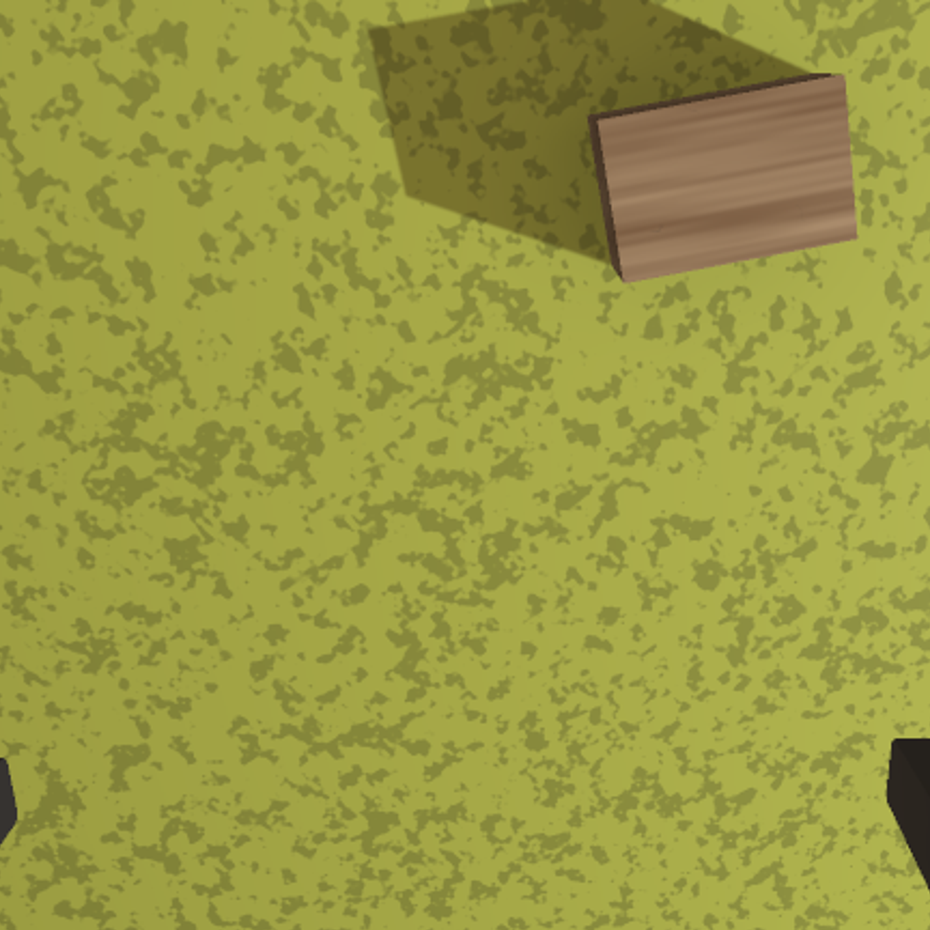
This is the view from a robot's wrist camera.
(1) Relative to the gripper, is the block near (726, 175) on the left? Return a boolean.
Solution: False
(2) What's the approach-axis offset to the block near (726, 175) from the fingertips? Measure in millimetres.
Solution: 202 mm.
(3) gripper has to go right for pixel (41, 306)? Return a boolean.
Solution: False
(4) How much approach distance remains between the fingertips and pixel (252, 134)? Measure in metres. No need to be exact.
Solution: 0.23 m.
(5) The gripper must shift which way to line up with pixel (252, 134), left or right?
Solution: Left.
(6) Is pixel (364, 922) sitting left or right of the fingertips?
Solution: Left.
